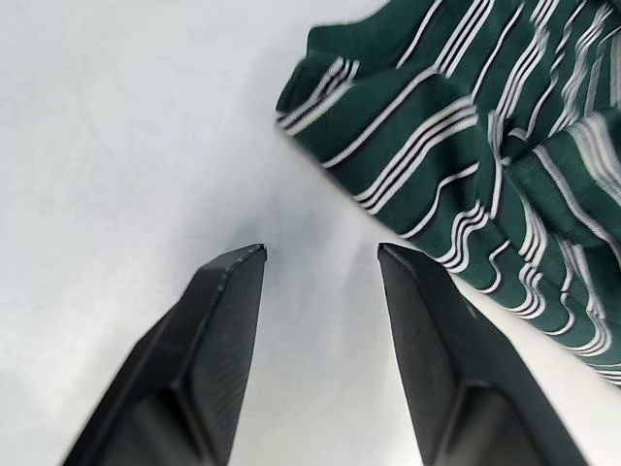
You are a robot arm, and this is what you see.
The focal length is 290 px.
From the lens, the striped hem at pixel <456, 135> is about 11.0 cm away.
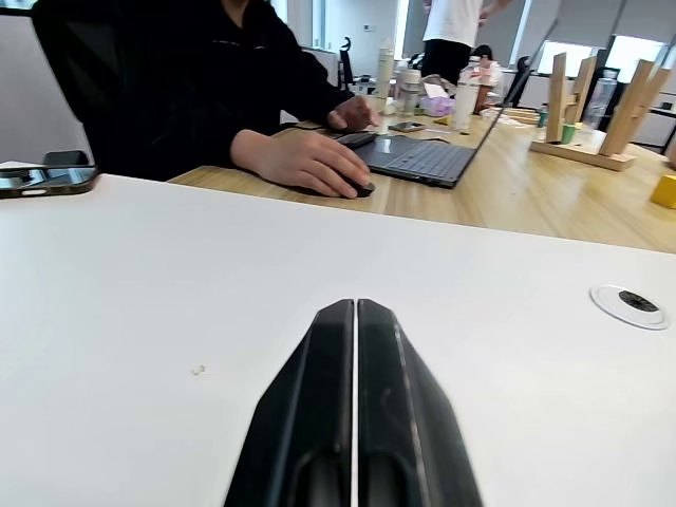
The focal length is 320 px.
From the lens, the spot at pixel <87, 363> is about 17.2 cm away.
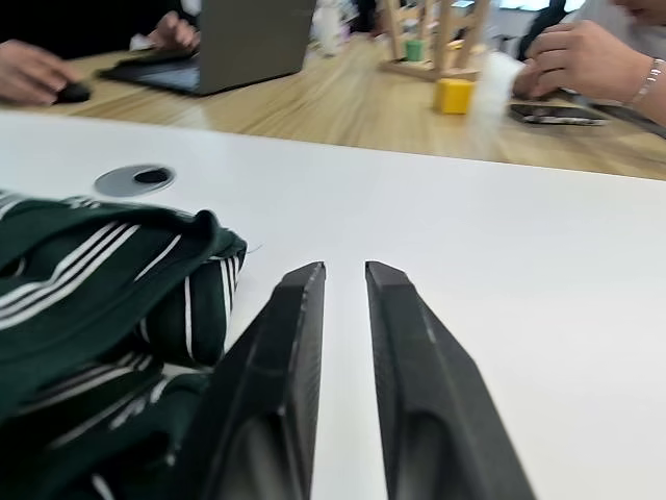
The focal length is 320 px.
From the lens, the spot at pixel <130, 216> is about 16.3 cm away.
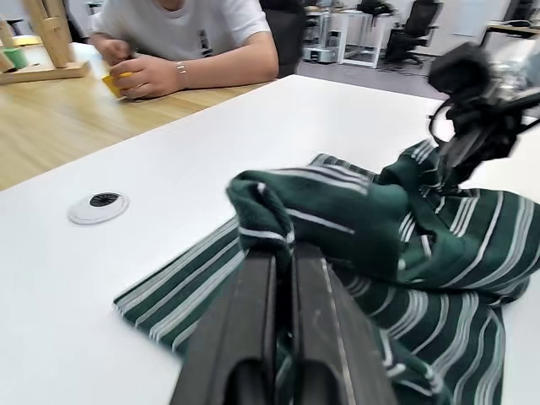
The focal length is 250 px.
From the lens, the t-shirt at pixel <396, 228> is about 13.6 cm away.
